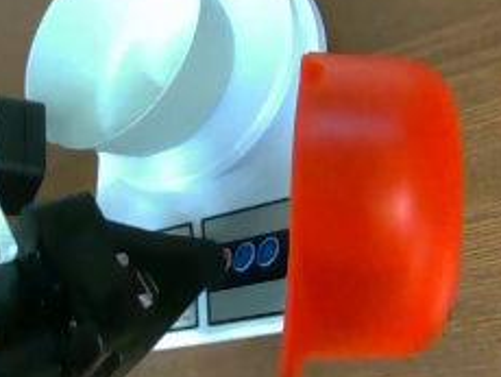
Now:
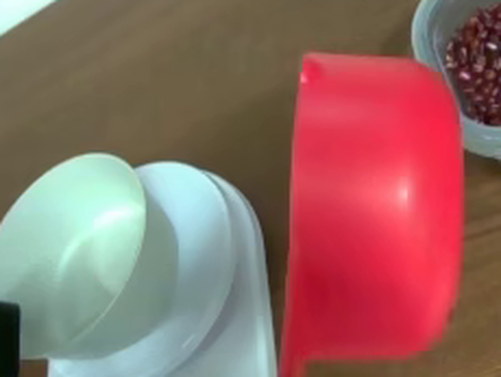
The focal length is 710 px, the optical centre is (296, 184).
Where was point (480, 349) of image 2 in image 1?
out of view
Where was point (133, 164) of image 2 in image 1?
out of view
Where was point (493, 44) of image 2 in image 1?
out of view
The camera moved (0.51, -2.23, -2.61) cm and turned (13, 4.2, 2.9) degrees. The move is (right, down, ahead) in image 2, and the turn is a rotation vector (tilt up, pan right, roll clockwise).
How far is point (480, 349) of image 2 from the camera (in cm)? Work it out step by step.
In image 1: out of view, so can't triangulate
Estimated depth ≈ 33.6 cm
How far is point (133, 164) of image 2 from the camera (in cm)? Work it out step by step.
In image 1: out of view, so can't triangulate
Estimated depth ≈ 52.4 cm
